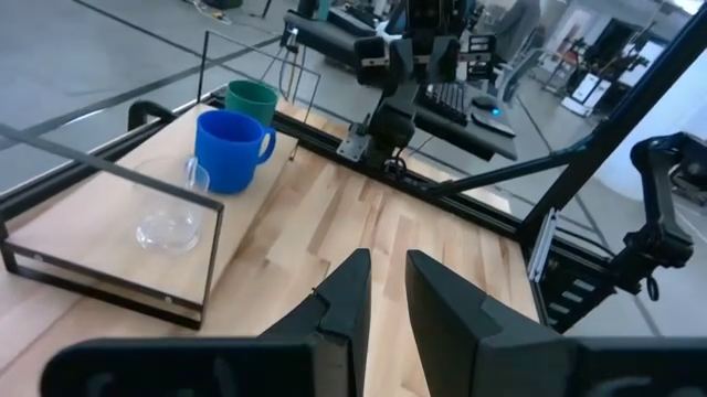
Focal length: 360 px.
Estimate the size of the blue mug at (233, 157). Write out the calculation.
Actual size ≈ 11.5 cm
Endpoints: (231, 193), (237, 112)
Size in pixels = √((237 - 231)² + (193 - 112)²) = 81 px
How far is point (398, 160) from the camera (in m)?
0.775
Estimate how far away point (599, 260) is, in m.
0.805
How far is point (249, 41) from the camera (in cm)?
364.0
